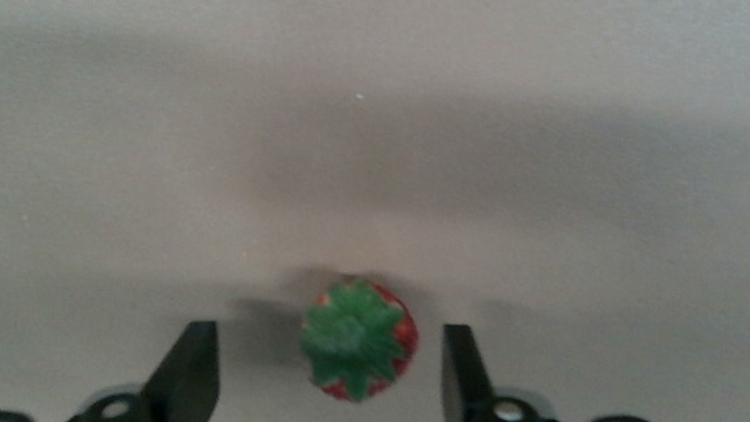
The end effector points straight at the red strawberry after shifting 7 millimeters to the right and 8 millimeters up.
